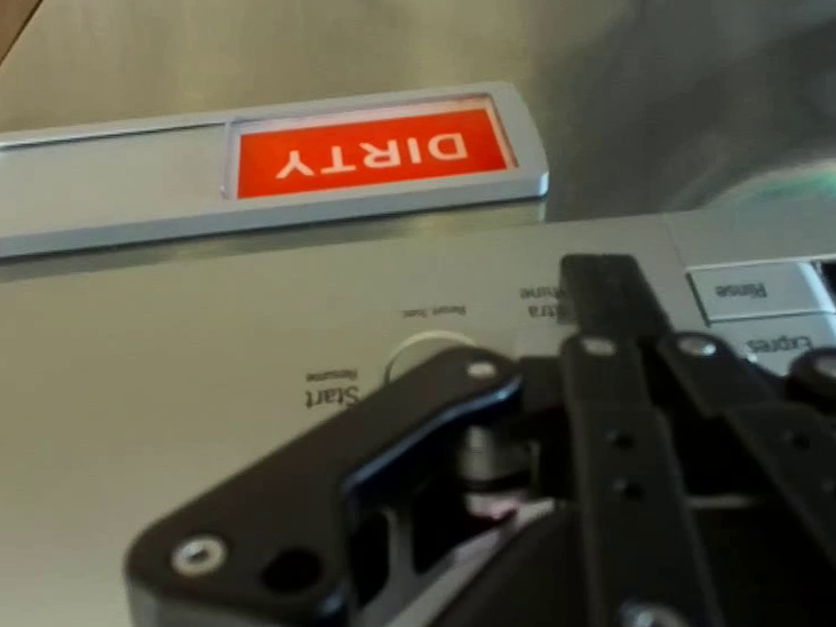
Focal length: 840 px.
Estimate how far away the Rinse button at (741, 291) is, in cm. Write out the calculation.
True size ~ 2.9 cm
Opposite edges: (696, 295), (822, 285)
Size in the image = sqrt((822 - 696)**2 + (295 - 285)**2) = 126 px
Depth = focal length * true size / size in the image = 840 * 2.9 / 126 = 19.3 cm
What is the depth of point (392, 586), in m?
0.10
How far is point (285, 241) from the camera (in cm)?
21.5
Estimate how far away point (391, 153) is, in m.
0.24
